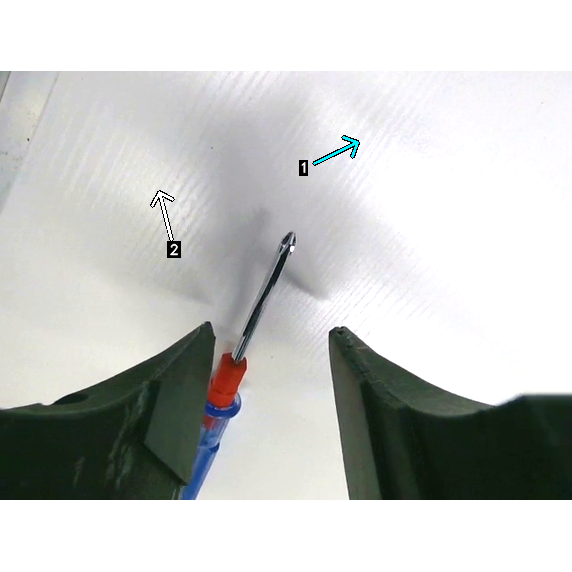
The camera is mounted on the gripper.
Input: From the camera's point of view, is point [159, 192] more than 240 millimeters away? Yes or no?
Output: No
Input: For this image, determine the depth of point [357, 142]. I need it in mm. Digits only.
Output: 136
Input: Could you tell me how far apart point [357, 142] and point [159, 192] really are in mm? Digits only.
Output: 82
